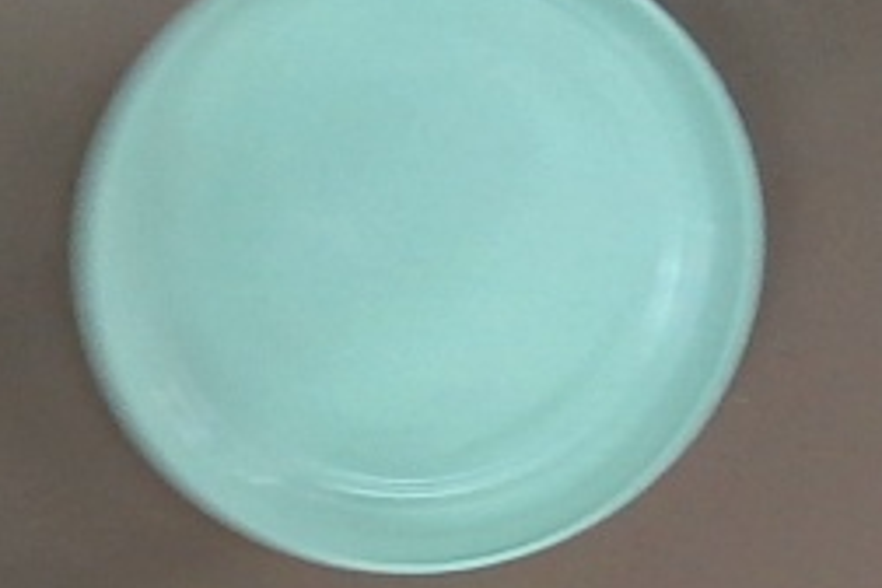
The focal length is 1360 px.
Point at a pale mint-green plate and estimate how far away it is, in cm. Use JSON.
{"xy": [421, 246], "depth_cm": 41.7}
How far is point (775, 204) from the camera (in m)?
0.432
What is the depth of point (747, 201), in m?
0.410
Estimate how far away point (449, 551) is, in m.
0.447
